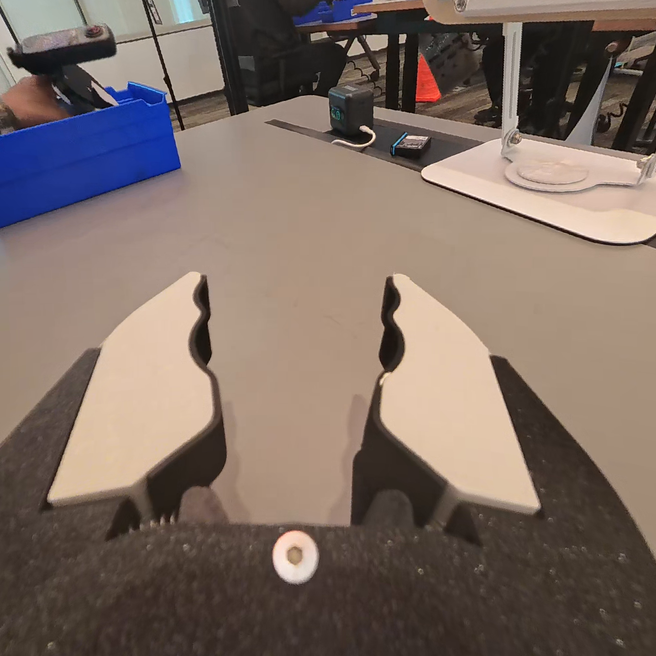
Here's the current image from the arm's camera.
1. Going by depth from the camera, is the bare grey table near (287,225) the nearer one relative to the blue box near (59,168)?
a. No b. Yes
b. Yes
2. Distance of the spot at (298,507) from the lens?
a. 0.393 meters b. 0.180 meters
b. 0.180 meters
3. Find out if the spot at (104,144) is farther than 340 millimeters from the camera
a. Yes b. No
a. Yes
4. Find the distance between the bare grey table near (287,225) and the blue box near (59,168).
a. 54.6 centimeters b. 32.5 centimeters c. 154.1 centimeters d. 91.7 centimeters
b. 32.5 centimeters
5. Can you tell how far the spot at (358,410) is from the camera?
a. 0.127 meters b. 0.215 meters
b. 0.215 meters
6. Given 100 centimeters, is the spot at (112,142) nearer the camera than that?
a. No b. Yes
b. Yes
